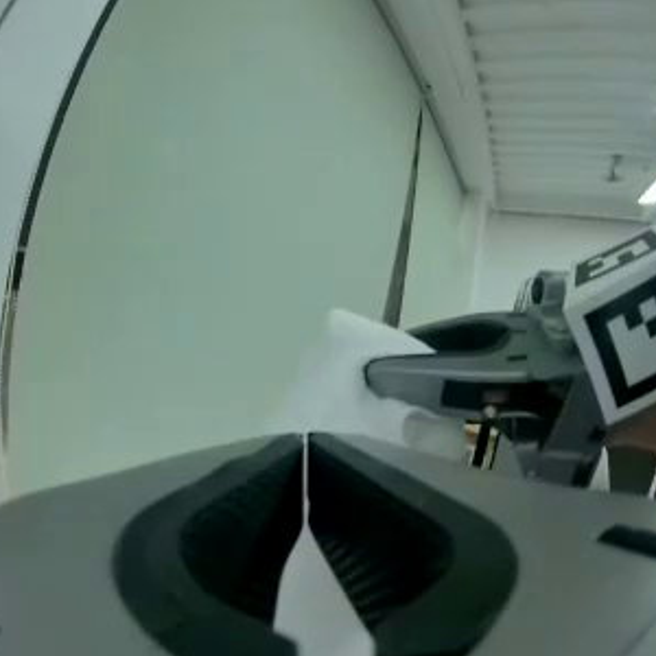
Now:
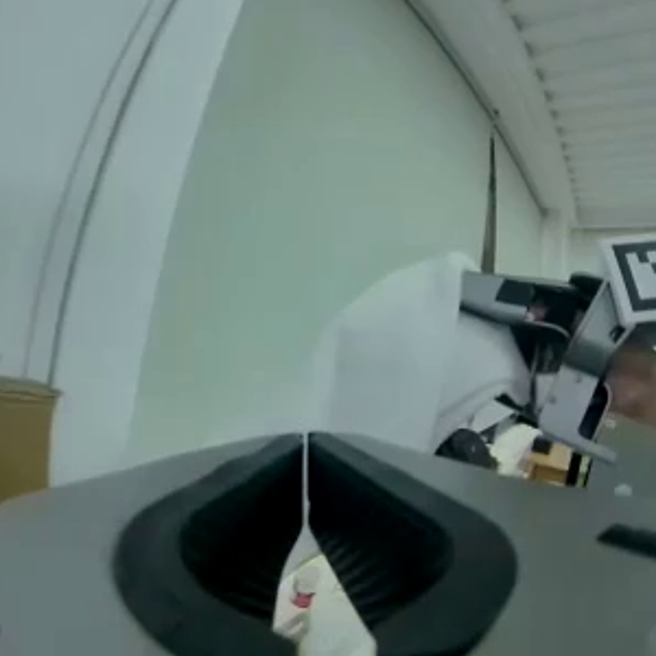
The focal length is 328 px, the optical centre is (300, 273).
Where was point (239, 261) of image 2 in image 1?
[136, 202]
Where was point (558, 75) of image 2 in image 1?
[494, 59]
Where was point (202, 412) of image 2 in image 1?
[92, 368]
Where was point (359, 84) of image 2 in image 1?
[288, 33]
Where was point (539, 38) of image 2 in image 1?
[480, 19]
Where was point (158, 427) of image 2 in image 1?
[42, 384]
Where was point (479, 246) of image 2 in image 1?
[400, 218]
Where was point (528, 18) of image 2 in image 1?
out of view
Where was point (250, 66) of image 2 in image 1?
out of view
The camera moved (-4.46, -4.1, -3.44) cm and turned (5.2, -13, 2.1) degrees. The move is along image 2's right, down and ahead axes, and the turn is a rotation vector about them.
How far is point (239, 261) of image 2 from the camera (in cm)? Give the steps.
In image 1: (136, 202)
Lens distortion: too large to triangulate
Depth ≈ 63.7 cm
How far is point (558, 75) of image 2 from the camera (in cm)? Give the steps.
In image 1: (494, 59)
Lens distortion: too large to triangulate
Depth ≈ 155.5 cm
